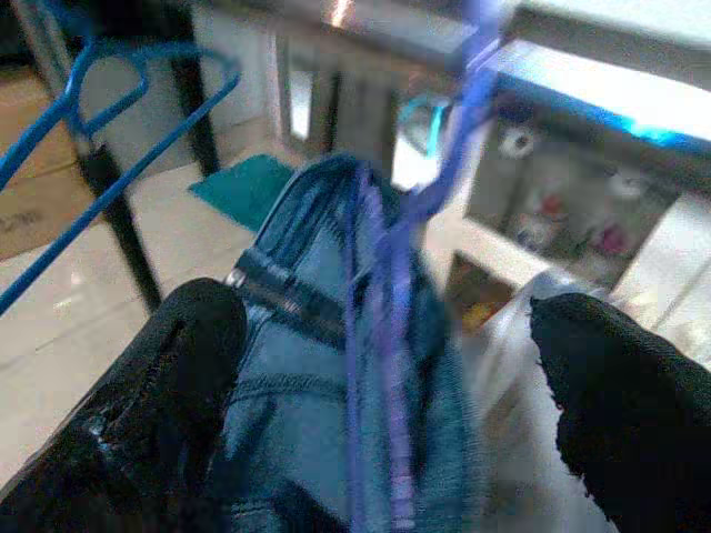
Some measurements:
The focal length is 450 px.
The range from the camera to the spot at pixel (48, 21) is 11 in.
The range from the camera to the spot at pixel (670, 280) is 21 in.
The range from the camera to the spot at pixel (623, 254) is 24 in.
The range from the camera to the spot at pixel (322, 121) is 45 in.
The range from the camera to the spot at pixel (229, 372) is 4 in.
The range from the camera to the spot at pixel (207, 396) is 3 in.
